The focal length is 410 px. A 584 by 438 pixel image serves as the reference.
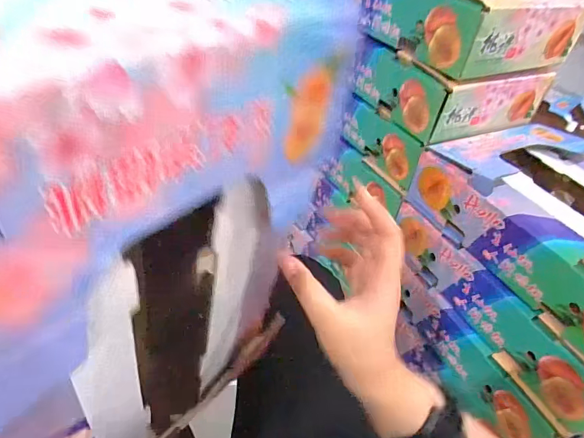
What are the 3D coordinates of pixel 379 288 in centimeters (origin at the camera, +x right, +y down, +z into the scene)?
(6.5, 5.2, 30.6)

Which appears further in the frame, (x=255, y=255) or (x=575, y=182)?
(x=575, y=182)

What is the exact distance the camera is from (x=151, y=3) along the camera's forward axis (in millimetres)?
169

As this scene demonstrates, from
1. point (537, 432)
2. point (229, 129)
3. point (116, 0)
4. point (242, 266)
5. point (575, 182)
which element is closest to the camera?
point (116, 0)

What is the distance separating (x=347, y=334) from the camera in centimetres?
30.2

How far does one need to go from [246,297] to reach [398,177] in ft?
1.618

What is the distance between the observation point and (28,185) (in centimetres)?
12.4

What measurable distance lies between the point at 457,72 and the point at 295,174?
45.4cm

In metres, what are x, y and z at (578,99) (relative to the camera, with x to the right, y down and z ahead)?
(1.122, -0.460, 1.705)

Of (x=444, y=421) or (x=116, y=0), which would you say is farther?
(x=444, y=421)

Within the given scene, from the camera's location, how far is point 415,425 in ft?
0.991

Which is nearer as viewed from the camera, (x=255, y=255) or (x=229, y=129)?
(x=229, y=129)

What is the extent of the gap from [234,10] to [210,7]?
10 mm

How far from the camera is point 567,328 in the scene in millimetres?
511

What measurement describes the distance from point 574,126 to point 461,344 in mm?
1367

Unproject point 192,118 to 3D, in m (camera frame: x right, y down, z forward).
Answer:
(-0.040, -0.039, 0.169)

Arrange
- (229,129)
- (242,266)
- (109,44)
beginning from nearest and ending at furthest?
(109,44) → (229,129) → (242,266)

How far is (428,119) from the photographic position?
2.164ft

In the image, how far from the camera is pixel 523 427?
0.578m

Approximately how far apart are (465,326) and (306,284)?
17.51 inches

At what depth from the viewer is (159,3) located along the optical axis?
17.1 cm

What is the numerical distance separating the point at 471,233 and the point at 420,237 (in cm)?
10.3

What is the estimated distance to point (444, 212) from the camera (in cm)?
64.9
